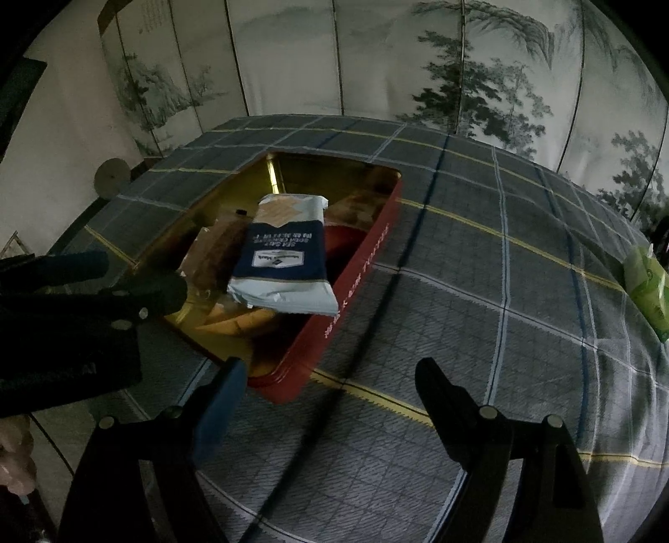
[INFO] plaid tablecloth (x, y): (480, 292)
